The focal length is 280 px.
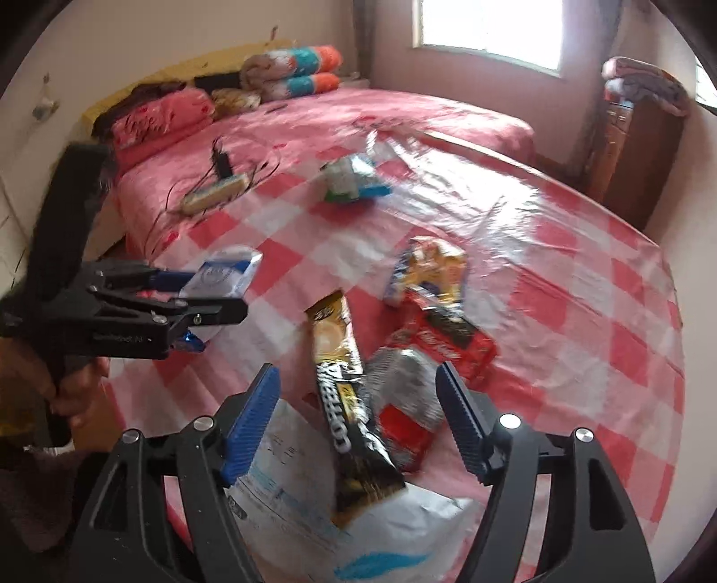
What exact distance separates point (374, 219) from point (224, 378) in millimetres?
208

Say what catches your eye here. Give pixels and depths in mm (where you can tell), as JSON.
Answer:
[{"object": "coffee sachet", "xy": [345, 404], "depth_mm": 127}, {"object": "white bag", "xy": [395, 538]}]

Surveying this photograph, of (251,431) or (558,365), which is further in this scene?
(558,365)

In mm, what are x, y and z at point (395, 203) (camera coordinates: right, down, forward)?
(39, -105, 297)

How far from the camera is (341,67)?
2151 millimetres

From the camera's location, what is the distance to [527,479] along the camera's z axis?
0.05 metres

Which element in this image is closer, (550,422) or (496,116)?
(550,422)

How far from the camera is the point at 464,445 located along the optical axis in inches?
3.12

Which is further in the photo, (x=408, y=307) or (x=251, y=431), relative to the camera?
(x=408, y=307)

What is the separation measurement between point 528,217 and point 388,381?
267 mm

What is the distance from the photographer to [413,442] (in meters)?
0.13

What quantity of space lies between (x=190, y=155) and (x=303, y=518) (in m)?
1.29

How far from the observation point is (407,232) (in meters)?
0.26

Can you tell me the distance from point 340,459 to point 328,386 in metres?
0.04

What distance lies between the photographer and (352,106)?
113.8 cm

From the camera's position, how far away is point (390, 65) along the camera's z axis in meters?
2.10

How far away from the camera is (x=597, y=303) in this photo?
19.5 cm

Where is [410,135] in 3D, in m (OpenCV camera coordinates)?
(0.089, -0.290, 0.430)
